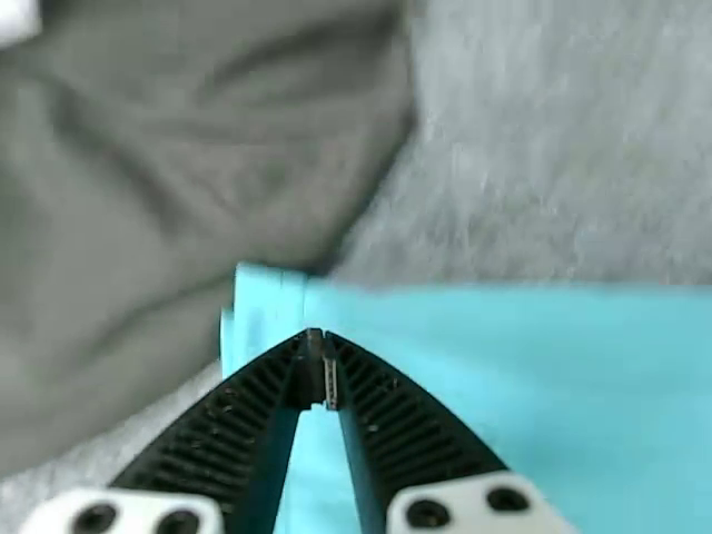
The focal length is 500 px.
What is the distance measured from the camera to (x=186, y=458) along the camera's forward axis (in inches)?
3.36

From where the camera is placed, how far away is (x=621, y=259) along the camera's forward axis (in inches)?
6.15

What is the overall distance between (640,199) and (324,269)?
3.84 inches

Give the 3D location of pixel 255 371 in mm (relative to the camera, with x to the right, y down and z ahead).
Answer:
(-19, 24, 110)

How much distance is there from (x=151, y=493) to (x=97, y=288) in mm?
92

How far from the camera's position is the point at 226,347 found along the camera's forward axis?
0.517 feet

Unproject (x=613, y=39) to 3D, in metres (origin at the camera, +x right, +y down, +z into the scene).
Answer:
(0.079, -0.064, 0.148)

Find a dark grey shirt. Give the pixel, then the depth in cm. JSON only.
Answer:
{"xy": [168, 167], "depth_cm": 14.9}

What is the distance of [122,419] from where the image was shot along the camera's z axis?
6.18 inches

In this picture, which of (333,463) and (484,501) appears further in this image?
(333,463)

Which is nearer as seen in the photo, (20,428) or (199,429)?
(199,429)

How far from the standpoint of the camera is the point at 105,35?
0.483 ft

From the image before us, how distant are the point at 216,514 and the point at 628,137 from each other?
14.7cm

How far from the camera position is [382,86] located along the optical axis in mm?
146

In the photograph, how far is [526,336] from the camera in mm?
157

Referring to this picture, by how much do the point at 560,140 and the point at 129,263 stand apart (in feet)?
0.434

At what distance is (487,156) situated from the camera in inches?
5.84
